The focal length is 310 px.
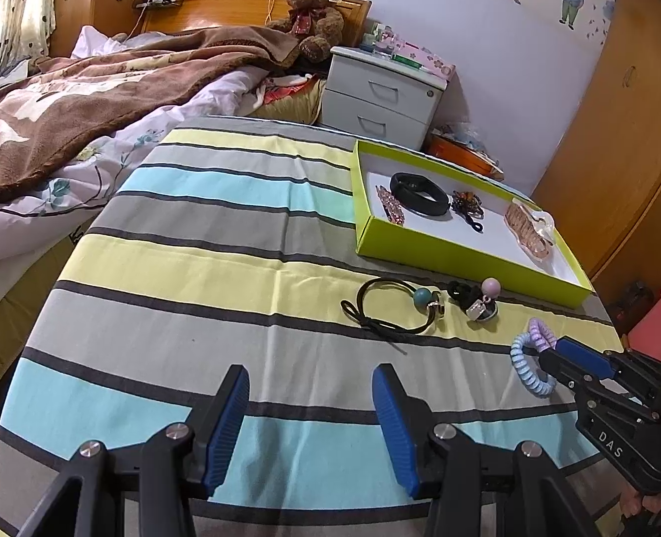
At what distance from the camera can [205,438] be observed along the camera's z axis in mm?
68

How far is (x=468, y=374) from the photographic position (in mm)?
175

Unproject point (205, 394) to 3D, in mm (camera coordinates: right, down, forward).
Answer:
(-59, 59, 129)

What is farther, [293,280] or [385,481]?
[293,280]

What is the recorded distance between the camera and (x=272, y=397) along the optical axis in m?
0.14

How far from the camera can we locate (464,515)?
0.04 metres

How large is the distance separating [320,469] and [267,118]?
0.88 meters

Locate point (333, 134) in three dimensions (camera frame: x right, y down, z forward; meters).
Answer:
(0.007, -0.180, 0.385)

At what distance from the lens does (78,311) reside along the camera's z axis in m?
0.13

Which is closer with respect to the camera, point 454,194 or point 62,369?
point 62,369

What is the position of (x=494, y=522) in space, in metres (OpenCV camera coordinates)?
(0.095, 0.135, 0.107)

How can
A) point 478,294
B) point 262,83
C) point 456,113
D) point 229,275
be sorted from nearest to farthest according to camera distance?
point 229,275
point 478,294
point 262,83
point 456,113

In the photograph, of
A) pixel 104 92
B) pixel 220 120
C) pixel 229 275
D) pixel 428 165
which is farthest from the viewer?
pixel 104 92

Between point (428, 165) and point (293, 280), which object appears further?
point (428, 165)

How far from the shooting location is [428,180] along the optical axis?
1.032ft

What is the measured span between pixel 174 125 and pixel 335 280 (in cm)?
46.1

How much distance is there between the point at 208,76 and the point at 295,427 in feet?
2.54

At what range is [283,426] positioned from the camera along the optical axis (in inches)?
5.05

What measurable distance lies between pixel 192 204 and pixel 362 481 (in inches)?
8.69

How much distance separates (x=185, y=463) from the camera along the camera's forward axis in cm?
6.1

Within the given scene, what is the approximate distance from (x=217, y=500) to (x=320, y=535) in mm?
48

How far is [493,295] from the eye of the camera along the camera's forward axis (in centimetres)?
20.2

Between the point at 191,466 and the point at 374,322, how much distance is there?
13.6 centimetres
